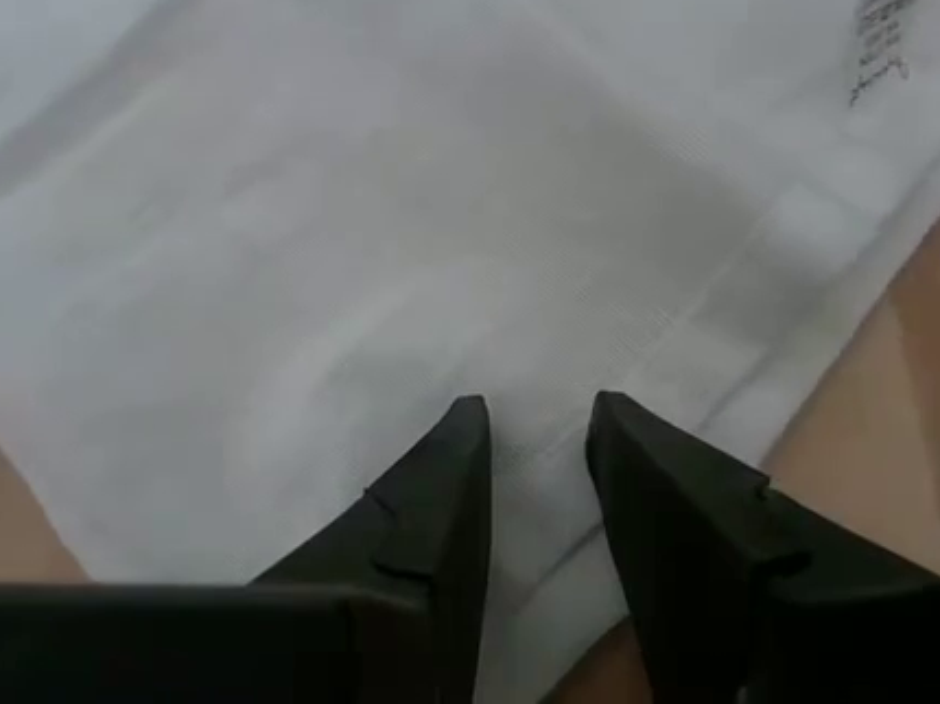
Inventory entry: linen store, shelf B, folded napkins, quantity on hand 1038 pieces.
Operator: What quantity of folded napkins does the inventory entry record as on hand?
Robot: 1038 pieces
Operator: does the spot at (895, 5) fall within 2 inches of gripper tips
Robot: no
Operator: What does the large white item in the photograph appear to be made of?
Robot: It appears to be made of a thin woven fabric.
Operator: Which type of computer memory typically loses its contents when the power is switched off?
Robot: Random-access memory (RAM)
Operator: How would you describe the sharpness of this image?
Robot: Somewhat soft and blurry
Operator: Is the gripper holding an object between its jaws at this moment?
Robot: No, the jaws are open with nothing gripped between them.
